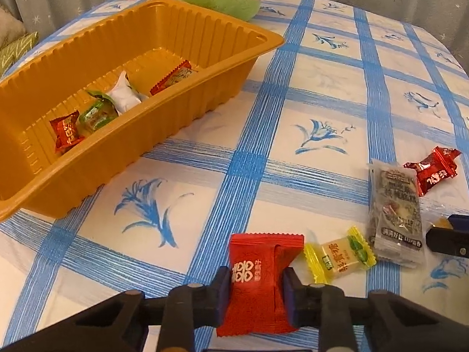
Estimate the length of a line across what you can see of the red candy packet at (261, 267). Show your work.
Real size ≈ 5.7 cm
Edges: (256, 333), (264, 232)
Apparent size = sqrt((264 - 256)^2 + (333 - 232)^2) = 101 px
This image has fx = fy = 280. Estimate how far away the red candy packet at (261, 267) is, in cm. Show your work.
Distance from the camera = focal length * real size / apparent size = 280 * 5.7 / 101 = 15.8 cm
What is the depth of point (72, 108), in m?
0.259
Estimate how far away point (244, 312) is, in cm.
14.1
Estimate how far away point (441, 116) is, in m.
0.291
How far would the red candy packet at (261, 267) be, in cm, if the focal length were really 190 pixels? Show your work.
Distance from the camera = focal length * real size / apparent size = 190 * 5.7 / 101 = 10.7 cm
